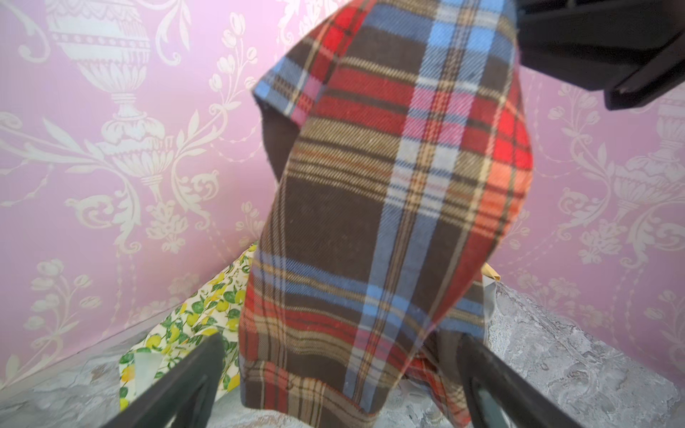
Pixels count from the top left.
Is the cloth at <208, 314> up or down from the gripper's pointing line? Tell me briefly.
The gripper should go down.
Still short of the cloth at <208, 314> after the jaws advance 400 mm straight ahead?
no
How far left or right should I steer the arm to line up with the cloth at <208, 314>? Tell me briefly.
That's 191 mm left.
